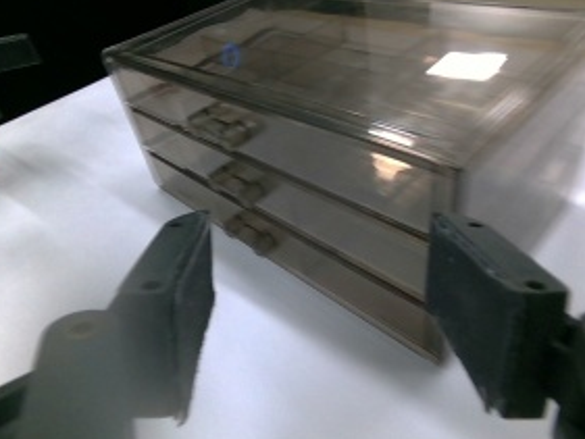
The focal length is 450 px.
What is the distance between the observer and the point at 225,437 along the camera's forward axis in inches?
7.38

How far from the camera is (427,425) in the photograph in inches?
7.06

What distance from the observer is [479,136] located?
5.83 inches

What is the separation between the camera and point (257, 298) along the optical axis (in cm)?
24.1

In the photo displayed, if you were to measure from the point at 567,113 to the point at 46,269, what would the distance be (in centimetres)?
29.8

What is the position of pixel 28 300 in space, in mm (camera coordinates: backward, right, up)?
(-267, -159, -49)

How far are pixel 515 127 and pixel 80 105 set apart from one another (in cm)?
45.6

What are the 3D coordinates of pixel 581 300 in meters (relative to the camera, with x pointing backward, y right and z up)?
(-0.210, 0.132, -0.037)

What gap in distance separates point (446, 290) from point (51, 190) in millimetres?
353

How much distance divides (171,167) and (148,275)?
0.23m

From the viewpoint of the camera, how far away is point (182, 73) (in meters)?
0.22

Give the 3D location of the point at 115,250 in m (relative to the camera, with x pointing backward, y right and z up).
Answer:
(-0.288, -0.114, -0.020)

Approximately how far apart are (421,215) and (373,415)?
88mm

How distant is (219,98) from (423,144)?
0.10 m

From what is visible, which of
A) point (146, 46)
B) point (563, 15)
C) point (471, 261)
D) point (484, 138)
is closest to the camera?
point (471, 261)

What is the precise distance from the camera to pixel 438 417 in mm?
181

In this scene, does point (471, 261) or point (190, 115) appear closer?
point (471, 261)

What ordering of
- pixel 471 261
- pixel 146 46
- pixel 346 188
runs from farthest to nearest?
1. pixel 146 46
2. pixel 346 188
3. pixel 471 261

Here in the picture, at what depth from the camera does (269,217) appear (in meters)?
0.23

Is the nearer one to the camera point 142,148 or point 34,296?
point 34,296

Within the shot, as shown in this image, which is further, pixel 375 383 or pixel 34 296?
pixel 34 296

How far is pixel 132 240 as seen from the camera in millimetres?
295

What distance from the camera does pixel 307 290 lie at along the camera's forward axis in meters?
0.24
